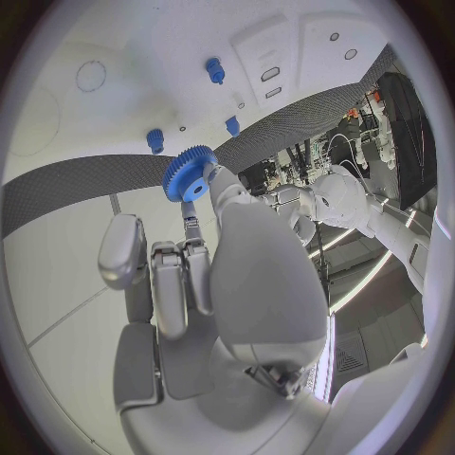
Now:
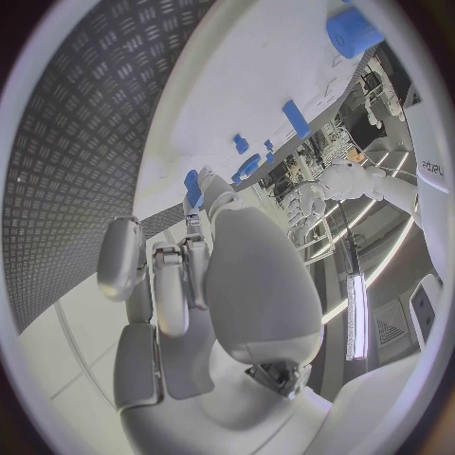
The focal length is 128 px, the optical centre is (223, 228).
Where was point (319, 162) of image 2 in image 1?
[303, 177]
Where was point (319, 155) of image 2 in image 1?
[305, 170]
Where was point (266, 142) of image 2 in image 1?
[215, 60]
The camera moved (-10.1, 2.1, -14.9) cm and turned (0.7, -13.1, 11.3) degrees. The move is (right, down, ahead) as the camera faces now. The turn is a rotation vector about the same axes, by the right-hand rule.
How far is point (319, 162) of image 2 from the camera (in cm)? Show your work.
Match in image 1: (303, 177)
Lens distortion: too large to triangulate
Depth ≈ 67.5 cm
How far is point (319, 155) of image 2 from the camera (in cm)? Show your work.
Match in image 1: (305, 170)
Lens distortion: too large to triangulate
Depth ≈ 66.0 cm
